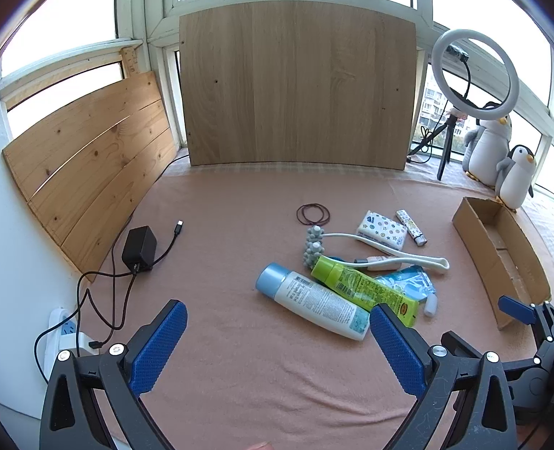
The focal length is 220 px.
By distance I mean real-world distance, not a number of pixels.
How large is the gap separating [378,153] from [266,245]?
0.372 m

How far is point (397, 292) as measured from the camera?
0.804ft

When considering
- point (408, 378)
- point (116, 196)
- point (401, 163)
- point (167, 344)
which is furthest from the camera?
point (401, 163)

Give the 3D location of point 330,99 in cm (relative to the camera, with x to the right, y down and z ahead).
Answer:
(11.8, -28.0, 42.6)

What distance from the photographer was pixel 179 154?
0.589 meters

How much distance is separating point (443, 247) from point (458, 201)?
0.203 metres

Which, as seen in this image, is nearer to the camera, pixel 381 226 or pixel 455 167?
pixel 381 226

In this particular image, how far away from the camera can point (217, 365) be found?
0.206 meters

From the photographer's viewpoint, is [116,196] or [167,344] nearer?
[167,344]

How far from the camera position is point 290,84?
41.4cm

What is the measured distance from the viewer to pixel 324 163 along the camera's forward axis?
51.4cm

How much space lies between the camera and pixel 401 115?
0.424 m

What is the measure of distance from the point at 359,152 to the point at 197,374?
0.536 meters

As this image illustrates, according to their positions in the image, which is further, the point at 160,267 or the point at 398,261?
the point at 160,267

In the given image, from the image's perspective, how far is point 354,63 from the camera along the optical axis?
0.371 meters

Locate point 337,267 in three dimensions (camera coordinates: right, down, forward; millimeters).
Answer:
(72, 50, 254)

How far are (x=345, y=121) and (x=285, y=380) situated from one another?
1.643 feet

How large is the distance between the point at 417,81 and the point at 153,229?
73.1cm

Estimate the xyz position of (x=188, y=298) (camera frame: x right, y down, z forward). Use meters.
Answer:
(-0.119, 0.097, 0.269)

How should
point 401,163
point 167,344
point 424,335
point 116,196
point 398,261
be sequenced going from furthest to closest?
1. point 401,163
2. point 116,196
3. point 398,261
4. point 424,335
5. point 167,344

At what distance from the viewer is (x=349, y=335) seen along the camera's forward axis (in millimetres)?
214

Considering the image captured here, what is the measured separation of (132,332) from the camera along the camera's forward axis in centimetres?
22.6

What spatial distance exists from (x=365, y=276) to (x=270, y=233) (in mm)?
161
